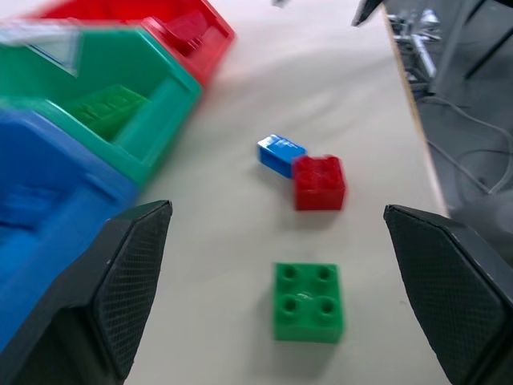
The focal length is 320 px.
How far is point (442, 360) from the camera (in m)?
0.07
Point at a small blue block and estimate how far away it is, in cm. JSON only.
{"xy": [276, 150], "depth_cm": 23.2}
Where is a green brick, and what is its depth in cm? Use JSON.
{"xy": [309, 314], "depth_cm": 14.1}
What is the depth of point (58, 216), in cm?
15.4
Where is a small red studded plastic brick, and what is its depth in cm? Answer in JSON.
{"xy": [319, 184], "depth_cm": 20.0}
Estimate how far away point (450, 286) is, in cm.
7.0
